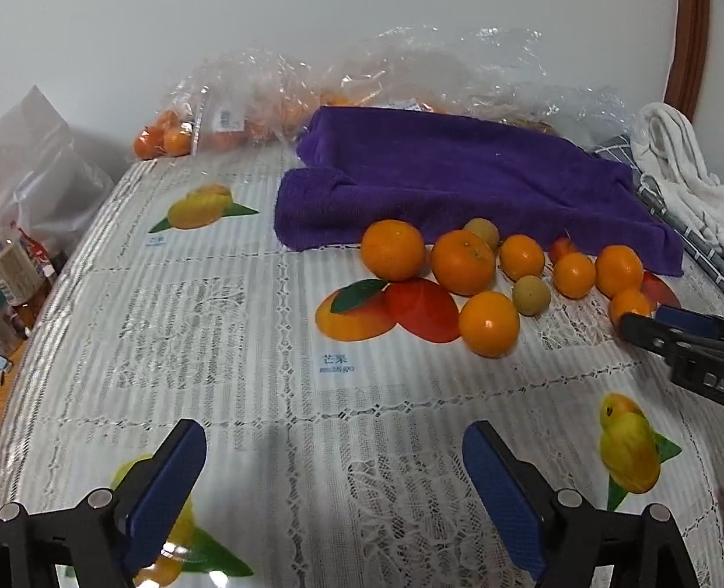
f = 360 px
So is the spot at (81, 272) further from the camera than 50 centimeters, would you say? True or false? False.
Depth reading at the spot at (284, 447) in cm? ~14.1 centimeters.
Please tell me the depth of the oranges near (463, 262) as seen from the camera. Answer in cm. ~20.0 centimeters.
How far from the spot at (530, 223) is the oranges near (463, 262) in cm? ~8.8 centimeters.
